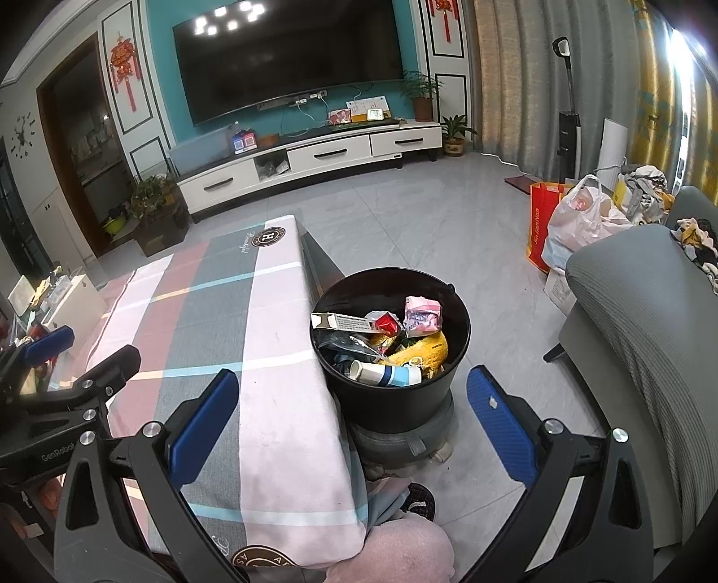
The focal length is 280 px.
Query: Tell me: point 420,137 or the black bucket seen at 390,399, which is nearer the camera?
Result: the black bucket seen at 390,399
Query: From the camera, how far is point 290,81, in centimetres? No need to be exact. Spell it out.
Result: one hundred fifty-eight centimetres
Query: What distance is point 500,325 from the camera at, in centimetres? No need to be exact. Spell it out.
Result: eighty-four centimetres
Query: Give the depth of point 490,214 relative to the camera. (in centimetres) No need to be exact. Spell it out.
Result: one hundred thirty-seven centimetres
